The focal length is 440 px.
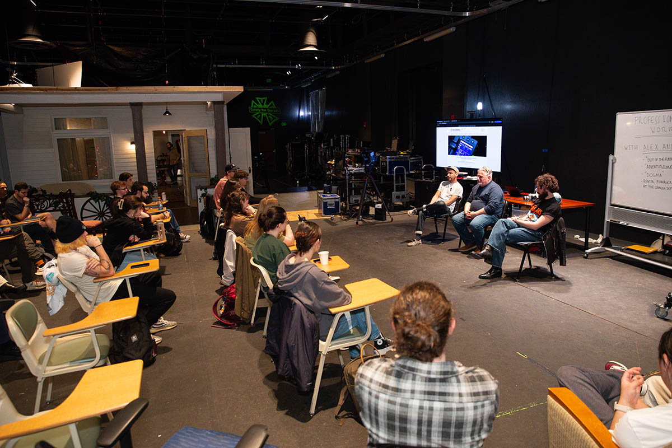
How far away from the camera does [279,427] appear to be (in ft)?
9.07

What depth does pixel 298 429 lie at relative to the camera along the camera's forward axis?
2744 millimetres

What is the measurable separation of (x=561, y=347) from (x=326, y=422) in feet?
6.91

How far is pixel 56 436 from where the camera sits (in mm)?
2021

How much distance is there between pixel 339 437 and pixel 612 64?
6.51 m

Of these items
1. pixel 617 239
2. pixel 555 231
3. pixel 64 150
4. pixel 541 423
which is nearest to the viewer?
pixel 541 423

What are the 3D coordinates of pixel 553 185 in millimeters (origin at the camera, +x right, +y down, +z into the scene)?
(2498, -440, 5074)

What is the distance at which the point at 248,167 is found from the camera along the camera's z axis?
1270 centimetres

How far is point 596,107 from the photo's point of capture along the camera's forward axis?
6660mm

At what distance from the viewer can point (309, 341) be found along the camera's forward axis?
9.22ft

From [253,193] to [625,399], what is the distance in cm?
1237

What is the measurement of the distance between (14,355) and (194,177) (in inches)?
318

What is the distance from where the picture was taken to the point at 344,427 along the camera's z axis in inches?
108

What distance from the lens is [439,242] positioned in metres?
7.24

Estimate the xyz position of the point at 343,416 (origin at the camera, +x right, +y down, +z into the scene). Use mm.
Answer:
(49, 1236, 2840)

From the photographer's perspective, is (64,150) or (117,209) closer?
(117,209)

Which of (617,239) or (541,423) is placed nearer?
(541,423)

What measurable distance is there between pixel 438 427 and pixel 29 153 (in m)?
11.6

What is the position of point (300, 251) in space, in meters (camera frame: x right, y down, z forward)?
(-0.24, 0.19, 3.04)

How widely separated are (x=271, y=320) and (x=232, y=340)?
1.02 m

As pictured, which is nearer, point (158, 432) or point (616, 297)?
point (158, 432)

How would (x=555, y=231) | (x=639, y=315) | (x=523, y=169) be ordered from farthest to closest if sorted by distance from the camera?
(x=523, y=169), (x=555, y=231), (x=639, y=315)

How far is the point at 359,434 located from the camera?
8.77 feet
